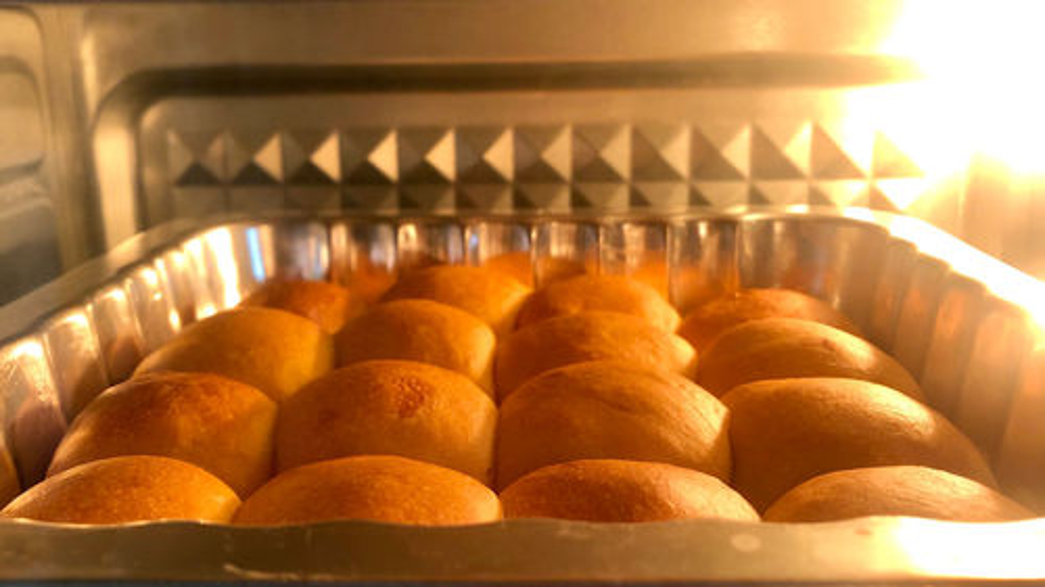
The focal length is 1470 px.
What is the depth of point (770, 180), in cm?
53.2
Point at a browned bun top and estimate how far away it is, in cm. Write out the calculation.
Location: (834, 433)
Endpoints: (730, 431), (970, 441)
Apparent size = √((970 − 730)² + (441 − 431)²) = 240 px
Actual size ≈ 6.5 cm
Depth = focal length × actual size ÷ apparent size = 1470 × 6.5 ÷ 240 = 39.8 cm
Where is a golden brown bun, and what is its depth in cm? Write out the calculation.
Location: (370, 496)
Endpoints: (243, 504), (496, 496)
Apparent size = √((496 − 243)² + (504 − 496)²) = 253 px
Actual size ≈ 6.1 cm
Depth = focal length × actual size ÷ apparent size = 1470 × 6.1 ÷ 253 = 35.4 cm
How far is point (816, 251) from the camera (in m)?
0.516
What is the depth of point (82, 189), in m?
0.523
